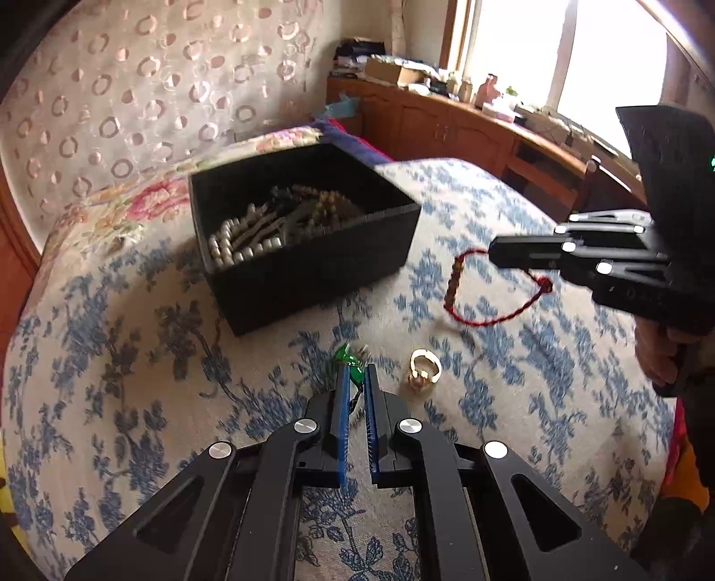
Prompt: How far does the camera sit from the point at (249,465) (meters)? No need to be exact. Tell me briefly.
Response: The point at (249,465) has a depth from the camera of 0.06 m.

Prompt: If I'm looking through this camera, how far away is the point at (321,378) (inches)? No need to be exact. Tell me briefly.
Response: The point at (321,378) has a depth from the camera of 6 in.

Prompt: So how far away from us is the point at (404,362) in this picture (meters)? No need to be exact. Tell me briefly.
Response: The point at (404,362) has a depth from the camera of 0.16 m.

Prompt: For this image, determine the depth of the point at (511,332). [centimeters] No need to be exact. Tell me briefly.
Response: The depth of the point at (511,332) is 18 cm.

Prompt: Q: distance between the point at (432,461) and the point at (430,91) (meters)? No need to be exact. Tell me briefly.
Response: The point at (432,461) and the point at (430,91) sit about 1.84 m from each other.

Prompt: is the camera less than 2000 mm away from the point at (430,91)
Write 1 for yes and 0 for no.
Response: 1

